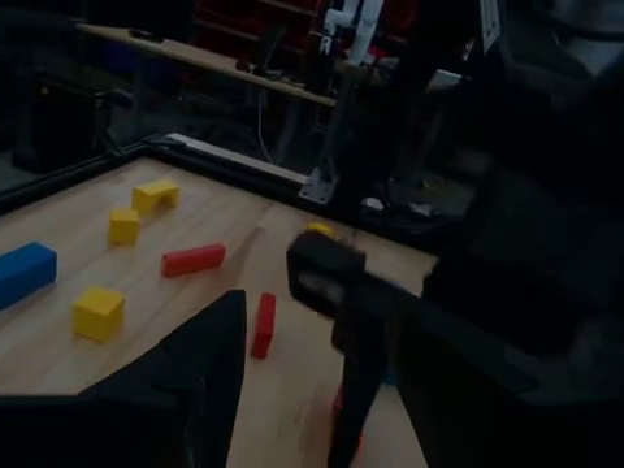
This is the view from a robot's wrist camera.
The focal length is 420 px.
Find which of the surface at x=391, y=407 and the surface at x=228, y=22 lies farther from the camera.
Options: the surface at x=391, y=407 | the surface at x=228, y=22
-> the surface at x=228, y=22
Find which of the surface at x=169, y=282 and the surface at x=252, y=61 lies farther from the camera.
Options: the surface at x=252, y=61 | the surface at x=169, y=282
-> the surface at x=252, y=61
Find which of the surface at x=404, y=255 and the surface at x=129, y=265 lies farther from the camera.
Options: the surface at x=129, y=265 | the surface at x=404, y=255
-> the surface at x=404, y=255
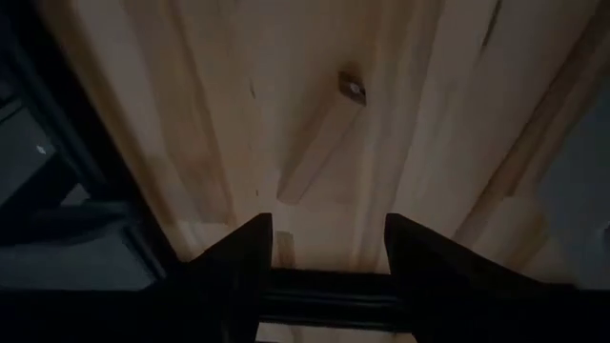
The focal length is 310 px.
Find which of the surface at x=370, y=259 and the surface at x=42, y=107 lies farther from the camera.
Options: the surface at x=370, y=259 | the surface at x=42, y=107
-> the surface at x=370, y=259
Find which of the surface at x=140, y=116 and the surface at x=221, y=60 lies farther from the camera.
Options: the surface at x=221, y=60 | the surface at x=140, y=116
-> the surface at x=140, y=116
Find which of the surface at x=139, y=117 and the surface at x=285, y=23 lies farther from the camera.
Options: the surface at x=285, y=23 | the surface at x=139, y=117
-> the surface at x=139, y=117
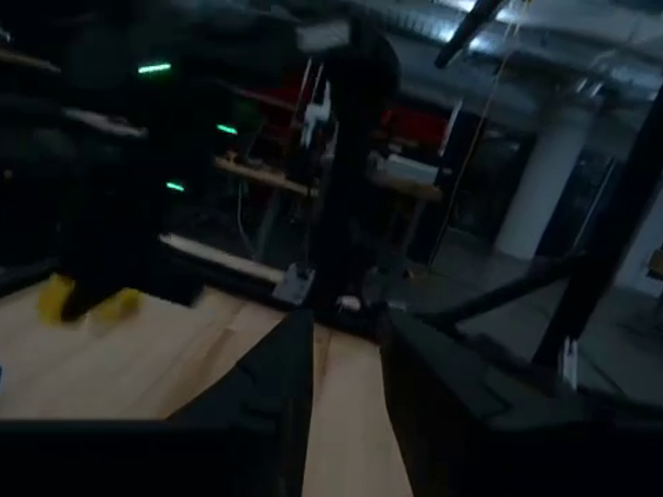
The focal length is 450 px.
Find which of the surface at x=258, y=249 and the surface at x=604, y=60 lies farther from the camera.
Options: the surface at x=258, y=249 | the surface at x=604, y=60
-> the surface at x=604, y=60
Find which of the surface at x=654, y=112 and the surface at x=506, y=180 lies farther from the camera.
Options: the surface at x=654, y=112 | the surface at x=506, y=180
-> the surface at x=506, y=180
